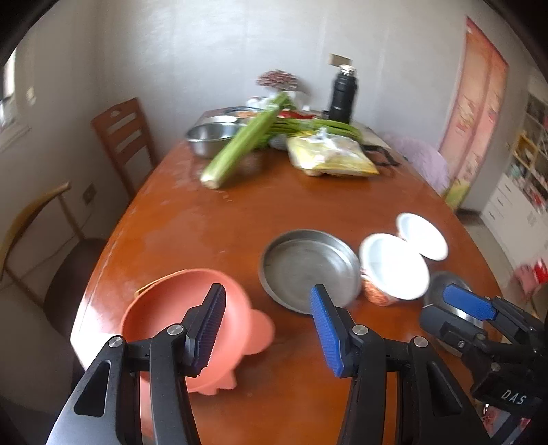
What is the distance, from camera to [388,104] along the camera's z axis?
1.020m

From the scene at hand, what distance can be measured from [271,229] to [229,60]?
104.5cm

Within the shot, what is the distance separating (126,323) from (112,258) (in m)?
0.147

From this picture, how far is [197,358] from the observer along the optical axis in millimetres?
67

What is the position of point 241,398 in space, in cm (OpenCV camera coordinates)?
(-2.9, 17.1, 17.0)

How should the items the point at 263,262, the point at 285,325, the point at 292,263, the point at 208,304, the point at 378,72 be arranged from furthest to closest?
the point at 378,72 → the point at 292,263 → the point at 263,262 → the point at 285,325 → the point at 208,304

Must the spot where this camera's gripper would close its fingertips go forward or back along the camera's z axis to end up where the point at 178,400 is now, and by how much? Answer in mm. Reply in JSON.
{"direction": "back", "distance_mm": 88}

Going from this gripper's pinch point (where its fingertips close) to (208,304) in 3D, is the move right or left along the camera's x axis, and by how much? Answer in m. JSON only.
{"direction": "left", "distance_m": 0.029}

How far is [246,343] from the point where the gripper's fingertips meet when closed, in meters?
0.090

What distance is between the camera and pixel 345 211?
401mm

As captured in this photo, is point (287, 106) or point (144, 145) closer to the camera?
point (287, 106)

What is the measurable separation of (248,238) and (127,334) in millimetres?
226

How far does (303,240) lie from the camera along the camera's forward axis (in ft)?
1.070

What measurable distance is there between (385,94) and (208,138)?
3.850 feet

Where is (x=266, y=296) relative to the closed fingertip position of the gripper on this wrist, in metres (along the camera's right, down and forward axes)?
(-0.005, 0.044, 0.132)

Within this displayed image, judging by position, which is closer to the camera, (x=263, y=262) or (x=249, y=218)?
(x=263, y=262)

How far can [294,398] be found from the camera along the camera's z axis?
0.173 m

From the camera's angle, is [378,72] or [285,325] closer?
[285,325]

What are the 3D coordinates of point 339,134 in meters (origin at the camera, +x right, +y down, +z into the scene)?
(0.225, -0.327, 0.605)

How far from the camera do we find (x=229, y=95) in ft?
3.170

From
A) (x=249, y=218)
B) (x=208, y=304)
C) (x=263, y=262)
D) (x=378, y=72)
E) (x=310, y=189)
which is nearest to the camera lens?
(x=208, y=304)

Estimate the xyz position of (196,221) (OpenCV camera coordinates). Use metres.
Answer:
(-0.127, -0.023, 0.351)

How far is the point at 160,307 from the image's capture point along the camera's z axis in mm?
225

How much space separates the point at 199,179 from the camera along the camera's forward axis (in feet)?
1.459

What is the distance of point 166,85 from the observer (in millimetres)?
856

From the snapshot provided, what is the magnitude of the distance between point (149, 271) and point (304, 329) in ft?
0.748

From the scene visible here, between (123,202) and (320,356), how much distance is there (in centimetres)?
153.6
